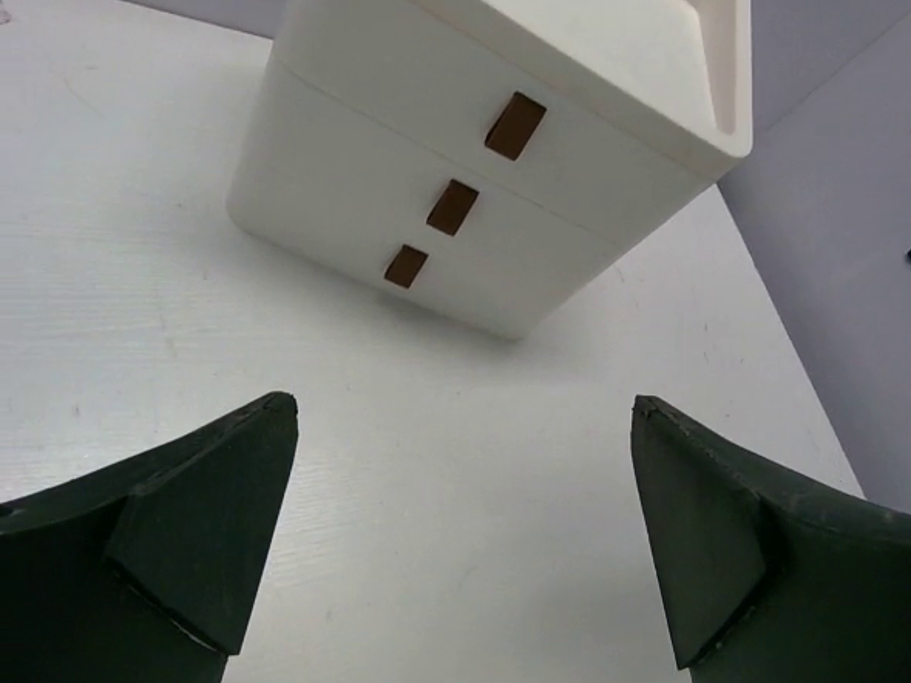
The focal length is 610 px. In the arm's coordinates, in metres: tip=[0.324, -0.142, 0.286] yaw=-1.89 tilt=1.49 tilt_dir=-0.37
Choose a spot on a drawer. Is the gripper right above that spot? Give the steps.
Drawer: at (355, 39)
Where the gripper would land: (234, 595)
Gap right in the image ≈ -0.034 m, after correcting for the viewing angle (in raw pixels, the point is right of the landing spot)
Gap up in the image ≈ 0.231 m
Image right, in the arm's axes = (cos(yaw), sin(yaw)) = (cos(-1.89), sin(-1.89)) = (-0.314, -0.949)
Image up, in the arm's axes = (-sin(yaw), cos(yaw)) = (0.949, -0.314)
Move = gap right × image right + gap up × image up = -0.034 × (-0.314, -0.949) + 0.231 × (0.949, -0.314) = (0.230, -0.040) m
New position = tip + move = (0.324, -0.142) + (0.230, -0.040) = (0.554, -0.182) m
Distance to move = √(0.230² + (-0.040)²) = 0.233 m
Lined up (within 0.02 m)? 0.233 ≥ 0.02, so no
